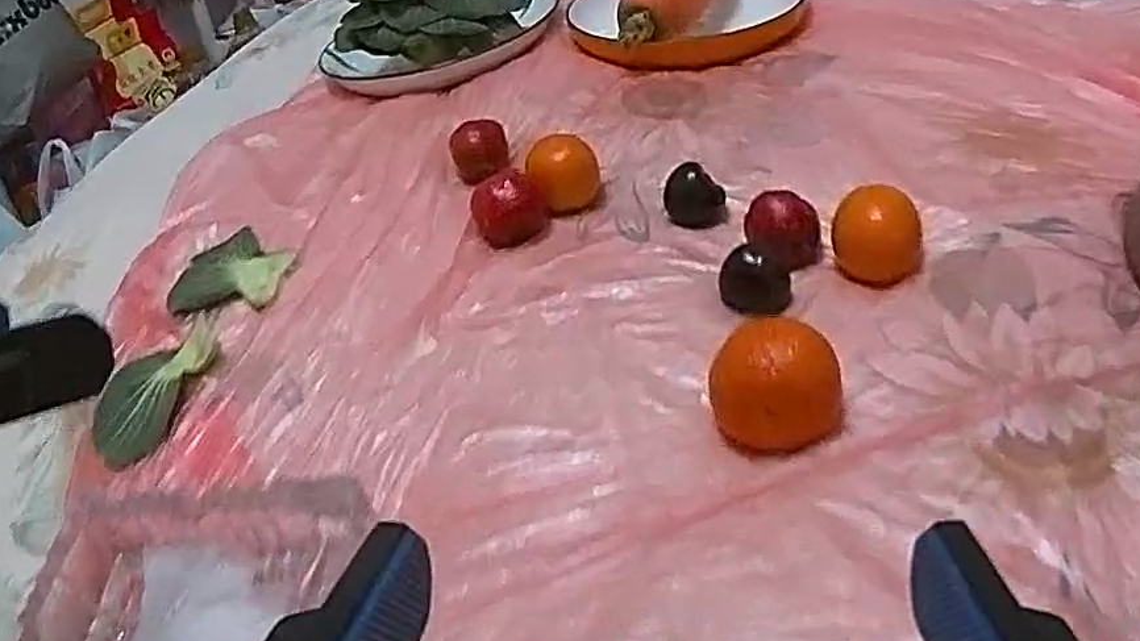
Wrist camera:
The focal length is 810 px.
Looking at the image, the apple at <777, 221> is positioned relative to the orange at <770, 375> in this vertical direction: up.
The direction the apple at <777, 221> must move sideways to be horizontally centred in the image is left.
